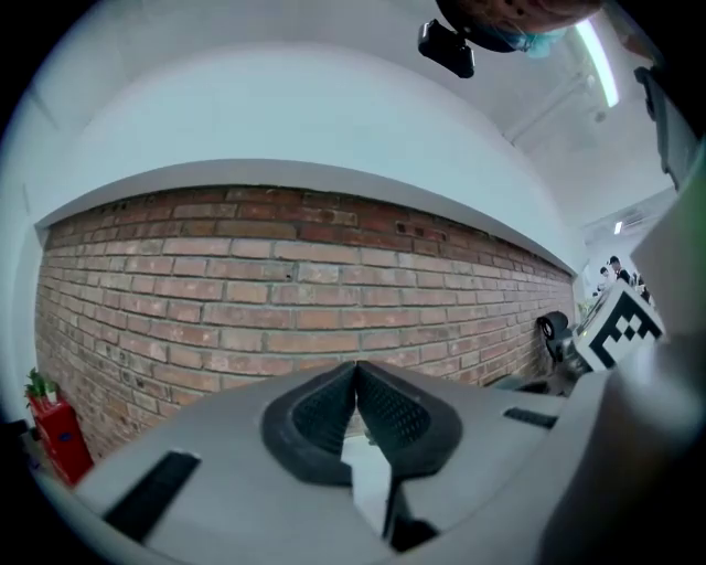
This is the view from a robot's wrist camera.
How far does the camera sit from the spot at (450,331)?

Around 0.499 m

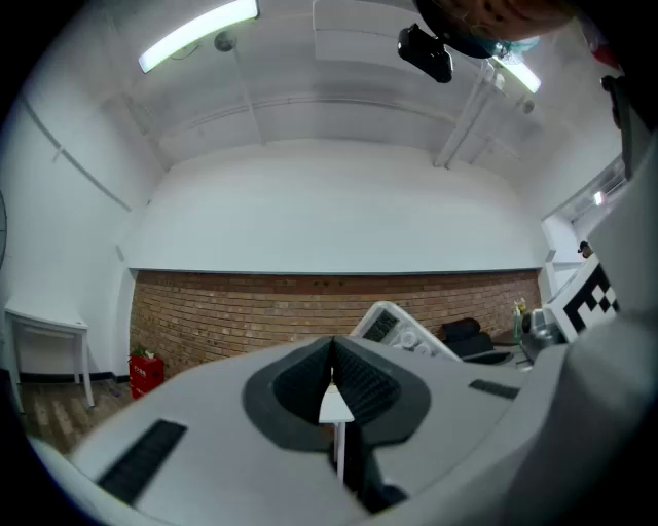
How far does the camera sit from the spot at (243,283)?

Around 1.155 m

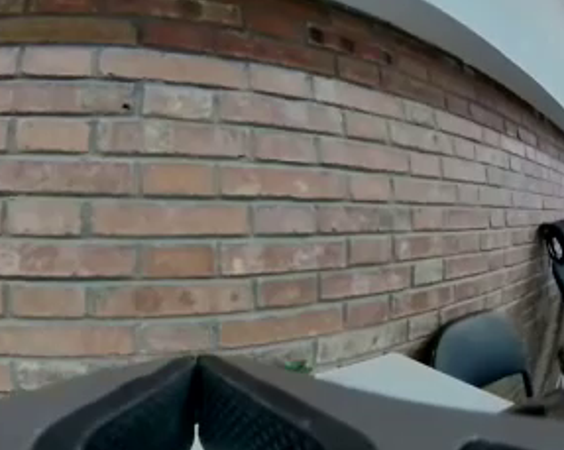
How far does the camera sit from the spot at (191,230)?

Around 0.401 m

